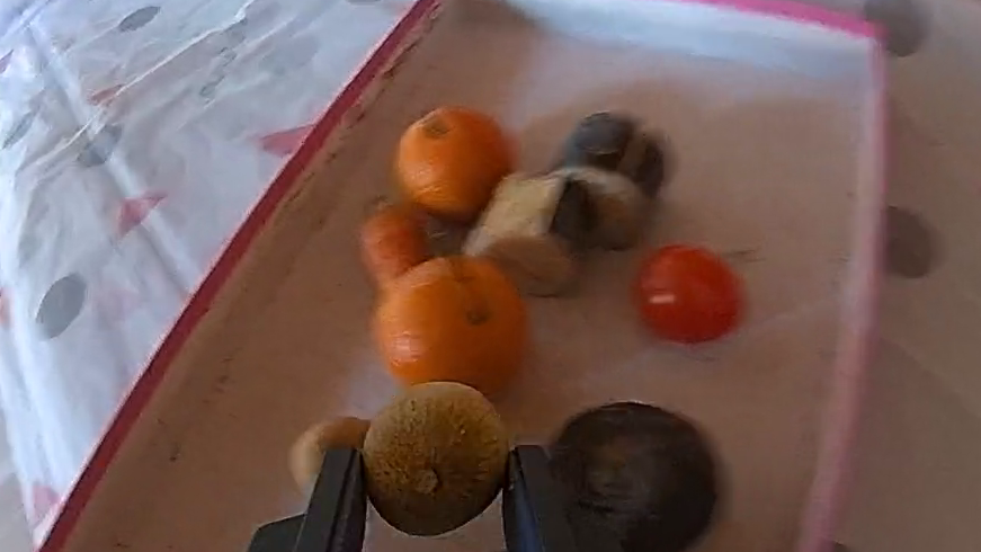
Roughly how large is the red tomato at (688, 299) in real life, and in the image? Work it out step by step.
Actual span ≈ 2.7 cm
Edges: (688, 246), (688, 343)
Span in the image = 343 - 246 = 97 px
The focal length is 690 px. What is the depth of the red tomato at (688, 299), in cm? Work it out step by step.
Distance from the camera = focal length * actual span / span in the image = 690 * 2.7 / 97 = 19.2 cm
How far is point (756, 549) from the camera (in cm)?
15.6
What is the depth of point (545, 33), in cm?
28.9
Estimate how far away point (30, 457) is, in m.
0.247
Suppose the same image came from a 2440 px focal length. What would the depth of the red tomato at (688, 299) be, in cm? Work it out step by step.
Distance from the camera = focal length * actual span / span in the image = 2440 * 2.7 / 97 = 67.9 cm
